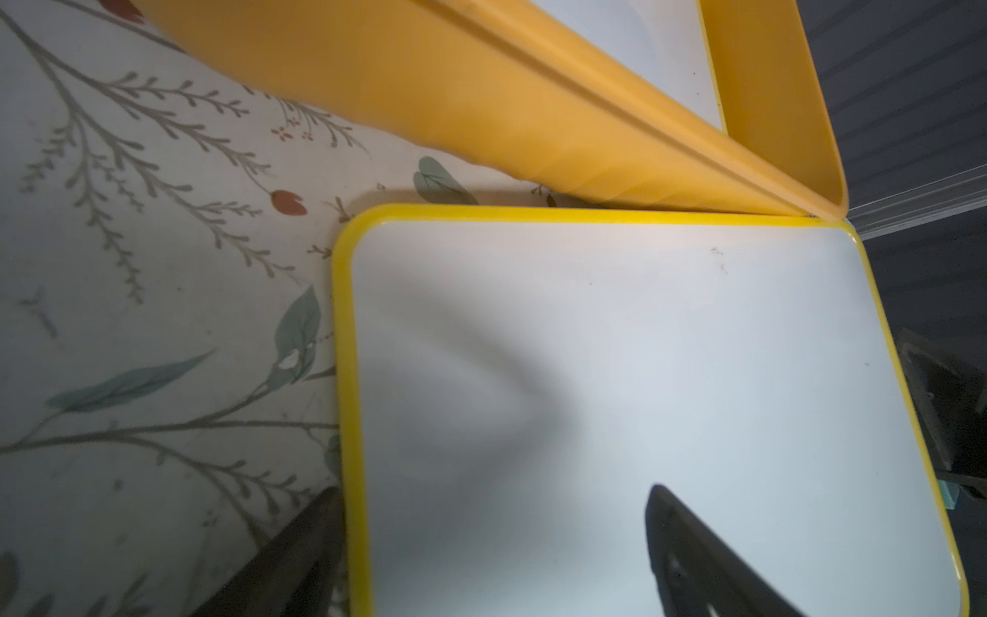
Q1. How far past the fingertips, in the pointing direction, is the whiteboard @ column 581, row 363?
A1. 4 centimetres

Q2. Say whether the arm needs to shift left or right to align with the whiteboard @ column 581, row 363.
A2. right

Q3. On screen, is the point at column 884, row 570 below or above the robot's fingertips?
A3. below

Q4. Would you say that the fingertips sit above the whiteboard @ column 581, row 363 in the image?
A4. no

